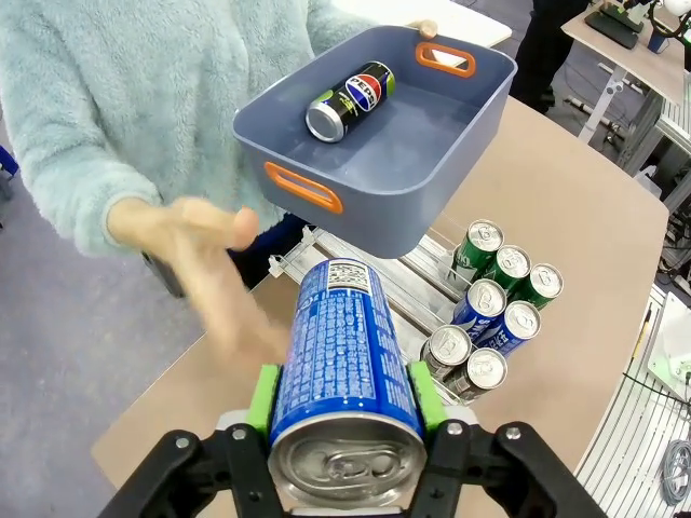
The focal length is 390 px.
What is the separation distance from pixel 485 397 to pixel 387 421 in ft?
1.675

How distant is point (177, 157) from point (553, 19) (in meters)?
2.022

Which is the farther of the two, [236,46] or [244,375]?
[244,375]

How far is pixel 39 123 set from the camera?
319 mm

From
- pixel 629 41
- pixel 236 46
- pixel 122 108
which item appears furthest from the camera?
pixel 629 41

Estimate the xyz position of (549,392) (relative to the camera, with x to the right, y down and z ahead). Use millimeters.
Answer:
(324, 207, 541)

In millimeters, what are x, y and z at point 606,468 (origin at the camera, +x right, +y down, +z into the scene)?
(527, 418, 583)

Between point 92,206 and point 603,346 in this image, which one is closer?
point 92,206

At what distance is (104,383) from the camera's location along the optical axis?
1.360m

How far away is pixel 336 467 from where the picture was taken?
0.343ft

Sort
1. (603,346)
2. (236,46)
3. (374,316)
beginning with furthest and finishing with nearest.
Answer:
(603,346) > (236,46) > (374,316)

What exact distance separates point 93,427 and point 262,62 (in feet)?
5.063

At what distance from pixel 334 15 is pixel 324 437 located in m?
0.614

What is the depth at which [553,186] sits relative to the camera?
0.742m

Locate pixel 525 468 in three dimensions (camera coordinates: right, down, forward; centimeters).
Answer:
(4.8, 5.5, 8.6)

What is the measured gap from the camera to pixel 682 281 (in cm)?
159.4

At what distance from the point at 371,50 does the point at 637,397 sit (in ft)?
2.833

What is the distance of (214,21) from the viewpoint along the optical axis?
0.405 metres

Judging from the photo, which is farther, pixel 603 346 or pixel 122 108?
pixel 603 346

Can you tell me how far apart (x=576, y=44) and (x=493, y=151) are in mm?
3372

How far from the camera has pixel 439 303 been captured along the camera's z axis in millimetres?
608

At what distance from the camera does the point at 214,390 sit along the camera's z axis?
54.0 cm

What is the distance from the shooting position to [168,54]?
1.280ft
